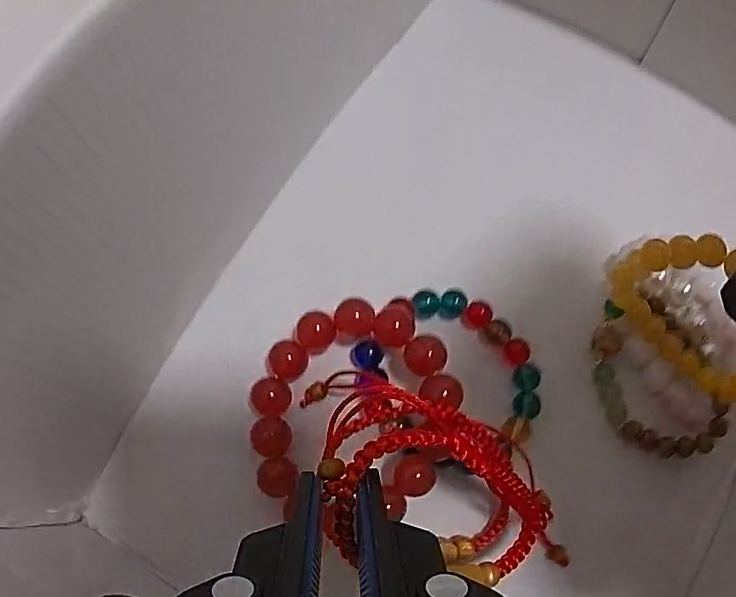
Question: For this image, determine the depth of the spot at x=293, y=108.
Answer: 18.6 cm.

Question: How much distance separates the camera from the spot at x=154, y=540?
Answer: 16.1 cm.

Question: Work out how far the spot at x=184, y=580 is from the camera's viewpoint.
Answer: 15.7 cm.

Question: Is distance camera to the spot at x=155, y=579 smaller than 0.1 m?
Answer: No.

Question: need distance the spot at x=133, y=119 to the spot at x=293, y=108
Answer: 7.9 cm.

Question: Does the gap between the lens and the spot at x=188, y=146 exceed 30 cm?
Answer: No.

